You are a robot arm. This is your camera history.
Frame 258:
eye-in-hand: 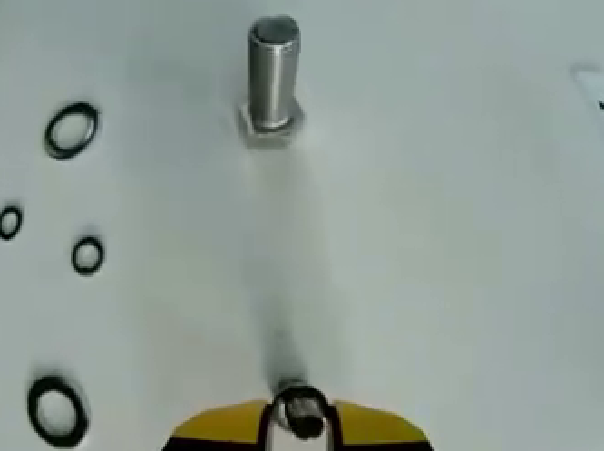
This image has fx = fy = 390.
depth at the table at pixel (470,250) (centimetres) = 18
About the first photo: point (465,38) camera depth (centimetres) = 22
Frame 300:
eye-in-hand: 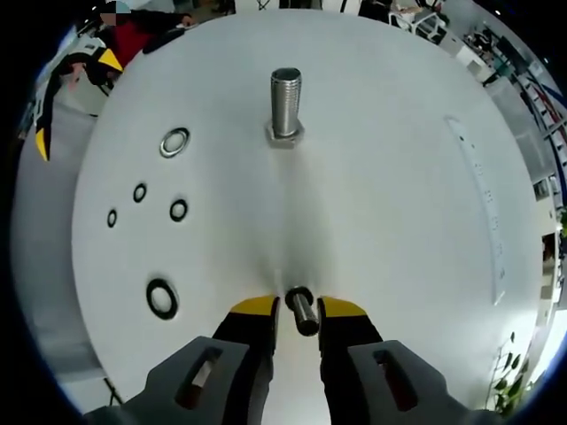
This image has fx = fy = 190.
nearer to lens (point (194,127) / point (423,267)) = point (423,267)
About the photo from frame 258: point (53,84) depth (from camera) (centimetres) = 18
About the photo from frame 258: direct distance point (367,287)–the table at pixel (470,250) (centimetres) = 6
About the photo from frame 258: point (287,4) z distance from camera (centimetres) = 21
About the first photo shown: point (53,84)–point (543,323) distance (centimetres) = 31
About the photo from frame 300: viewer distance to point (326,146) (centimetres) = 15
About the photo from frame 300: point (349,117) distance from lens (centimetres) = 16
